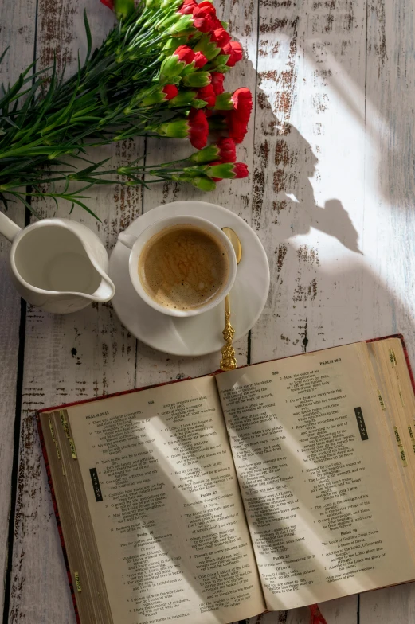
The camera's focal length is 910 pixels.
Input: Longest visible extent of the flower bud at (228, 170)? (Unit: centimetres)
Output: 3.7 cm
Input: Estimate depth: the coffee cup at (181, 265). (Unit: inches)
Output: 32.6 in
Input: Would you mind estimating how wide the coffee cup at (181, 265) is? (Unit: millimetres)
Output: 91 mm
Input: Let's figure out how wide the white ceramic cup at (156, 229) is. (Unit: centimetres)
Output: 8.9 cm
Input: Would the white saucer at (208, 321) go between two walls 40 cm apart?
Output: yes
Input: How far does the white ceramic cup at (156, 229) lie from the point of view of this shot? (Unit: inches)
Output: 32.0 in
